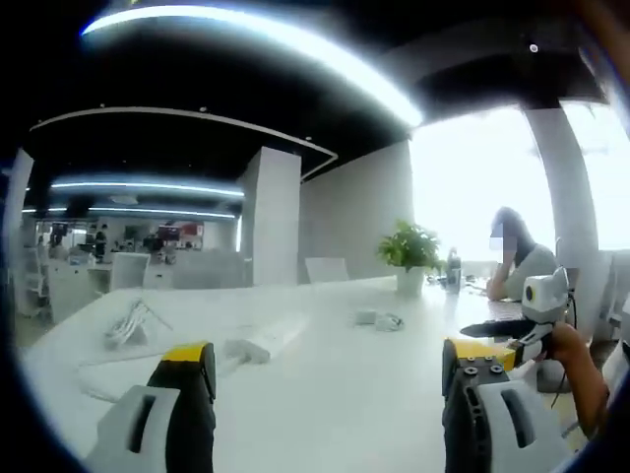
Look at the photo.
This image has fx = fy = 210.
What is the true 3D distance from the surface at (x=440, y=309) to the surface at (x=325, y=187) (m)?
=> 3.09 meters
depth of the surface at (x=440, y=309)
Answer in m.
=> 0.60 meters
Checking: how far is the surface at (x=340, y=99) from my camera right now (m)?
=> 2.01 meters
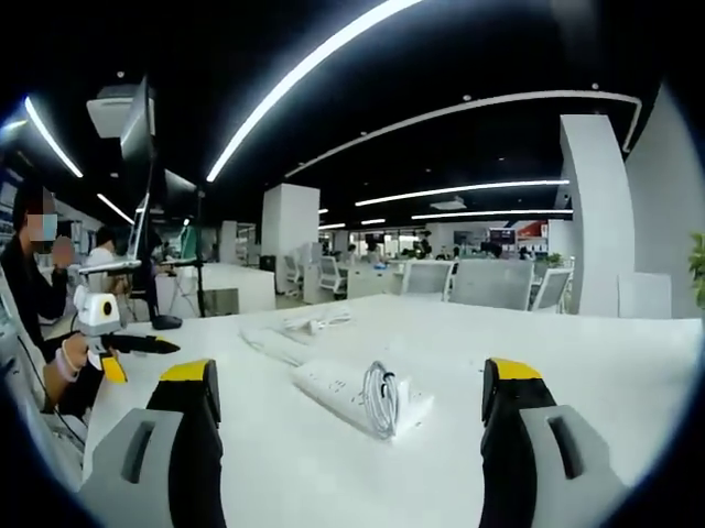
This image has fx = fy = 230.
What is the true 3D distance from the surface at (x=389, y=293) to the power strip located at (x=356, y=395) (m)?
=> 2.56 meters
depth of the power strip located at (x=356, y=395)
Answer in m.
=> 0.27 meters
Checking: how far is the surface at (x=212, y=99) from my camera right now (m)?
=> 1.89 meters
